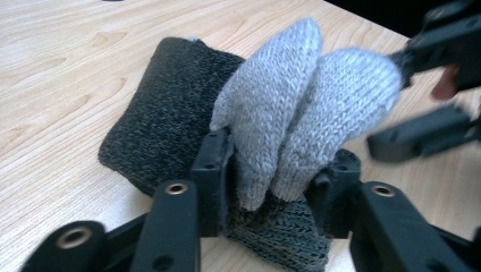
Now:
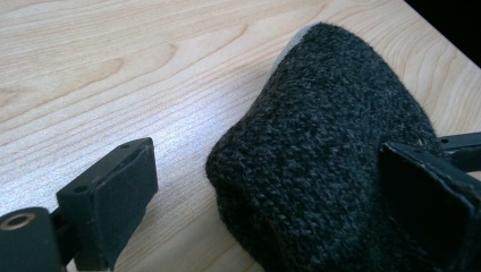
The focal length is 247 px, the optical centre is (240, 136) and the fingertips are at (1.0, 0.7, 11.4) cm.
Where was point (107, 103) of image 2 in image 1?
[80, 123]
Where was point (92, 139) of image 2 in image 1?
[73, 145]
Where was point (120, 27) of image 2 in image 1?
[85, 76]
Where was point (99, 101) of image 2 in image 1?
[75, 122]
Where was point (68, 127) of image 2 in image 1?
[57, 141]
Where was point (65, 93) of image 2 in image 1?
[53, 122]
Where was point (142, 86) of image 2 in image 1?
[103, 108]
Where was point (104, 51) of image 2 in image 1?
[76, 93]
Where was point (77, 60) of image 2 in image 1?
[59, 102]
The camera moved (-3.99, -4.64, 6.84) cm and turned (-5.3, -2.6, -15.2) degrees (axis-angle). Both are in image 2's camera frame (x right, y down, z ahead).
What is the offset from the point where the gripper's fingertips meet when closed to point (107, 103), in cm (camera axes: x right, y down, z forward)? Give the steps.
Same point in image 1: (80, 123)
Lens distortion: small
Without the rotation = (80, 123) rotated by (5.3, 2.6, 15.2) degrees = (105, 61)
Disparity in y = 61 - 103 = -42 px
Pixels from centre = 61 - 136 = -75 px
Depth = (focal length × move down - pixels from centre × move ahead) / disparity = (247 × (-4.64) - (-75) × 6.84) / (-42) = (-1146.08 - (-513)) / (-42) = -633.08 / (-42) = 15.1 cm
Right of the camera = (x - centre x) × depth / focal length = (107 - 240) × 15.1 / 247 = -8.1 cm
Down from the camera = (y - centre y) × depth / focal length = (103 - 136) × 15.1 / 247 = -2.0 cm
Offset = (right, down, depth) - fingertips = (-8.1, -2.0, 15.1) - (1.0, 0.7, 11.4) = (-9.1, -2.7, 3.7) cm
Between the fingers? no
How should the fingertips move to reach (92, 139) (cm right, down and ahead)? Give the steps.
Same point in image 1: (73, 145)
Lens distortion: small
Without the rotation = (73, 145) rotated by (5.3, 2.6, 15.2) degrees = (94, 81)
Disparity in y = 81 - 139 = -58 px
Pixels from centre = 81 - 136 = -55 px
Depth = (focal length × move down - pixels from centre × move ahead) / disparity = (247 × (-4.64) - (-55) × 6.84) / (-58) = (-1146.08 - (-376.2)) / (-58) = -769.88 / (-58) = 13.3 cm
Right of the camera = (x - centre x) × depth / focal length = (92 - 240) × 13.3 / 247 = -8.0 cm
Down from the camera = (y - centre y) × depth / focal length = (139 - 136) × 13.3 / 247 = 0.2 cm
Offset = (right, down, depth) - fingertips = (-8.0, 0.2, 13.3) - (1.0, 0.7, 11.4) = (-9.0, -0.5, 1.9) cm
Between the fingers? no
